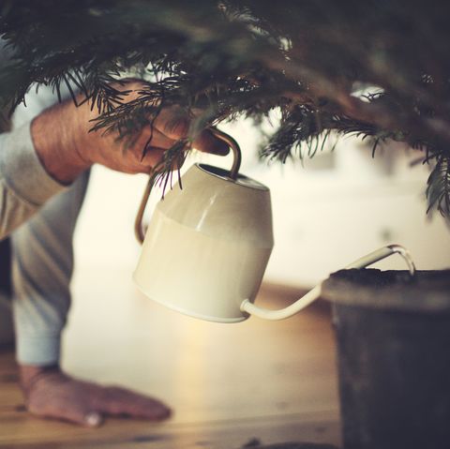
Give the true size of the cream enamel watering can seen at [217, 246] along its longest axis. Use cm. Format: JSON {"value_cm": 27.0}
